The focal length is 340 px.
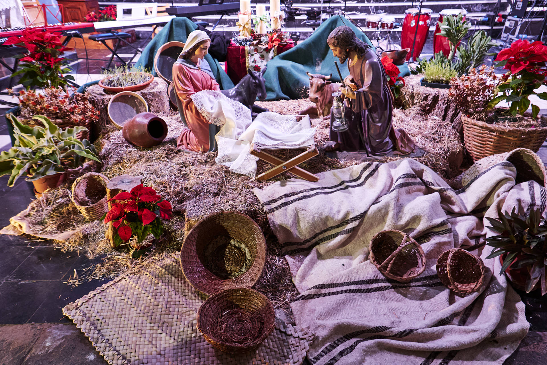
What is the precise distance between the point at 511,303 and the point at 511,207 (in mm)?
812

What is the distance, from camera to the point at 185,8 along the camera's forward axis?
7.43m

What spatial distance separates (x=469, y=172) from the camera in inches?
135

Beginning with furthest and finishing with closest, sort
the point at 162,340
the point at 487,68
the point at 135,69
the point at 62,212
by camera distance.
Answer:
the point at 487,68
the point at 135,69
the point at 62,212
the point at 162,340

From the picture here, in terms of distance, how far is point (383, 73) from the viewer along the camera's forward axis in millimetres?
3264

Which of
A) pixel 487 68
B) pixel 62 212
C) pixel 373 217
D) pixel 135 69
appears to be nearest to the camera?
pixel 373 217

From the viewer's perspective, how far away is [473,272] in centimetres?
264

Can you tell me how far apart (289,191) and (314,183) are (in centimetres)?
33

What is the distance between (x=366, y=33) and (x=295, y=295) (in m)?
9.87

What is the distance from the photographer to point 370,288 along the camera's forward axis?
8.66ft

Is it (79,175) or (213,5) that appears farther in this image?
(213,5)

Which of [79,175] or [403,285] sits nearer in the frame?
[403,285]

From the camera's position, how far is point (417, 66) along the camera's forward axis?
5637 millimetres

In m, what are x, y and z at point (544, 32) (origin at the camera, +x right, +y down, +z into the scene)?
(6.59, -3.65, 8.34)

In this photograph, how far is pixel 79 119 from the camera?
13.4 ft

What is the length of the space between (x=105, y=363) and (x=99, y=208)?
1.59m

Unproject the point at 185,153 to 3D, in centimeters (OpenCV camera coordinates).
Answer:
(-101, -34, 393)

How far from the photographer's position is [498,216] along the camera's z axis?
293 centimetres

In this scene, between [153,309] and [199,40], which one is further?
[199,40]

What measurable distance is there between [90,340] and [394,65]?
4.51m

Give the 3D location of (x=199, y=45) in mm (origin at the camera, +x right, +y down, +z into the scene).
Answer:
(-741, -1382, 3447)

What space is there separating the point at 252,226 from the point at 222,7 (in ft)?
23.9

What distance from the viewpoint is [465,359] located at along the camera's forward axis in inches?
86.4
